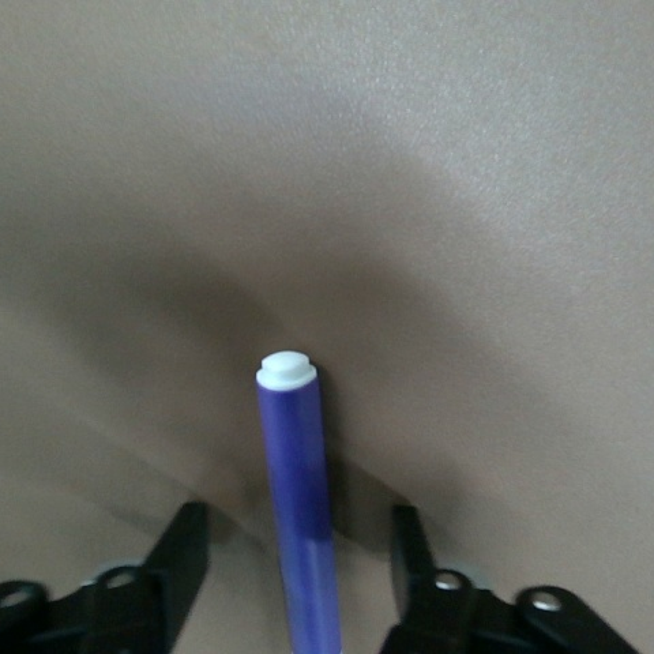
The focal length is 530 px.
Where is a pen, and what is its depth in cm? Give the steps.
Position in the image: (292, 450)
Endpoints: (272, 506), (329, 500)
Span in the image = sqrt((329 - 272)**2 + (506 - 500)**2) = 57 px
Actual span ~ 1.4 cm
Depth = focal length * actual span / span in the image = 530 * 1.4 / 57 = 13.0 cm
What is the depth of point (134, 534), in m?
0.148
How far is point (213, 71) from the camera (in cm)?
11.0
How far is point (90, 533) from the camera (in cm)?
14.8
